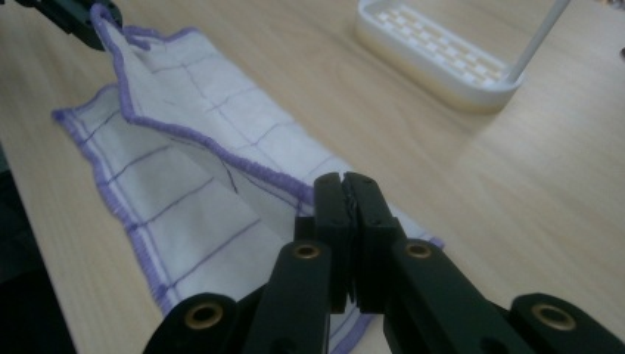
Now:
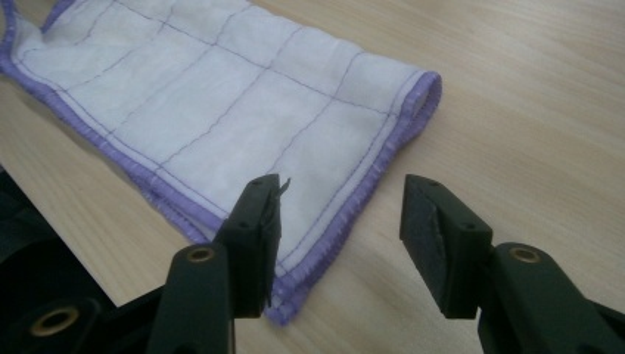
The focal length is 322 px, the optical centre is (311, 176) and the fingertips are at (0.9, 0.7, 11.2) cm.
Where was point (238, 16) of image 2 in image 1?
[281, 128]
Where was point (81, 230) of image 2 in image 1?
[82, 308]
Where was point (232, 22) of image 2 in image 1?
[275, 131]
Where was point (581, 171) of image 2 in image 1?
out of view
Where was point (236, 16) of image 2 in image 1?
[280, 127]
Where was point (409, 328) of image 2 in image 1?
out of view
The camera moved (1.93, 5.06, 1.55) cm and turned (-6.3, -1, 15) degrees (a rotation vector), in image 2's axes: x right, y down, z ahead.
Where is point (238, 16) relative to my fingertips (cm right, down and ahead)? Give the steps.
Same point in image 1: (281, 128)
Lens distortion: small
Corrected for the turn = (281, 128) rotated by (6.3, 1, -15) degrees = (270, 101)
Parallax in y = 101 − 16 = 85 px
Pixels from centre = 101 − 176 = -75 px
Depth = (focal length × move down − pixels from centre × move ahead) ÷ parallax = (322 × 5.06 − (-75) × 1.55) ÷ 85 = (1629.32 − (-116.25)) ÷ 85 = 1745.57 ÷ 85 = 20.5 cm
Right of the camera = (x − centre x) × depth ÷ focal length = (238 − 311) × 20.5 ÷ 322 = -4.6 cm
Down from the camera = (y − centre y) × depth ÷ focal length = (16 − 176) × 20.5 ÷ 322 = -10.2 cm
Offset = (right, down, depth) − fingertips = (-4.6, -10.2, 20.5) − (0.9, 0.7, 11.2) = (-5.5, -10.9, 9.3) cm
Between the fingers? no
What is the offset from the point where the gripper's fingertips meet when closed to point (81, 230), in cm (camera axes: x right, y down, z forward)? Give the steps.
Same point in image 1: (82, 308)
Lens distortion: small
Corrected for the turn = (82, 308) rotated by (6.3, 1, -15) degrees = (135, 318)
Parallax in y = 318 − 230 = 88 px
Pixels from centre = 318 − 176 = 142 px
Depth = (focal length × move down − pixels from centre × move ahead) ÷ parallax = (322 × 5.06 − 142 × 1.55) ÷ 88 = (1629.32 − 220.1) ÷ 88 = 1409.22 ÷ 88 = 16.0 cm
Right of the camera ≈ -11.6 cm
Down from the camera ≈ 2.7 cm
Offset = (right, down, depth) − fingertips = (-11.6, 2.7, 16.0) − (0.9, 0.7, 11.2) = (-12.5, 2.0, 4.8) cm
Between the fingers? no
